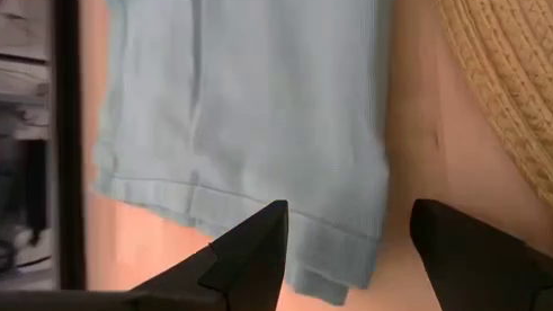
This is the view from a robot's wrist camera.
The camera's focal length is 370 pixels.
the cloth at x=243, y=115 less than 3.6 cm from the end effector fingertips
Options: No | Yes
No
